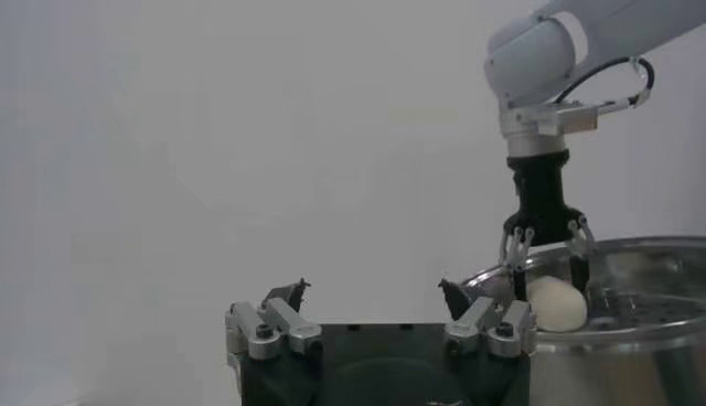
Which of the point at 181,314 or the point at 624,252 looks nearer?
the point at 624,252

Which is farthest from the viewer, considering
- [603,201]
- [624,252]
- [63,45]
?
[603,201]

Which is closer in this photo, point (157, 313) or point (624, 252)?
point (624, 252)

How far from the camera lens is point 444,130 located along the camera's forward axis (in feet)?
2.222

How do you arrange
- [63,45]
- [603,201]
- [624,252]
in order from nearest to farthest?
[624,252]
[63,45]
[603,201]

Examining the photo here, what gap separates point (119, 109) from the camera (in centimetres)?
60.0

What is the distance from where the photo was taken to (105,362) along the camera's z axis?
24.39 inches

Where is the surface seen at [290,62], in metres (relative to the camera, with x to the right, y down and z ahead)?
(-0.109, -0.255, 0.631)

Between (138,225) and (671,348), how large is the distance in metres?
0.691

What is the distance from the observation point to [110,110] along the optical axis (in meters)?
0.599

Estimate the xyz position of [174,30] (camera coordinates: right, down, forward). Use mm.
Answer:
(-298, -298, 603)

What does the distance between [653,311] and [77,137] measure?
865 mm

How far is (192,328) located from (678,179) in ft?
3.320

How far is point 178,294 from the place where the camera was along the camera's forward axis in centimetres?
62.8

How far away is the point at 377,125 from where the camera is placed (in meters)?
0.660

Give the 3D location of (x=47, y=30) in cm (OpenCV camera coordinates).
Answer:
(-49.2, -28.8, 58.3)

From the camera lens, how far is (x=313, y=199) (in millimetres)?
649

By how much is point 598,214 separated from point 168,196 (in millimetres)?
818

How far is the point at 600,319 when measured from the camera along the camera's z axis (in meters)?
0.447

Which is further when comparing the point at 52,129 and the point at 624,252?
the point at 52,129

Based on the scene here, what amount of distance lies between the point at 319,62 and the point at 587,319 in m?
0.563

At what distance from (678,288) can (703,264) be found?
4.2 cm

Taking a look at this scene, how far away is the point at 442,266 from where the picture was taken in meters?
0.682
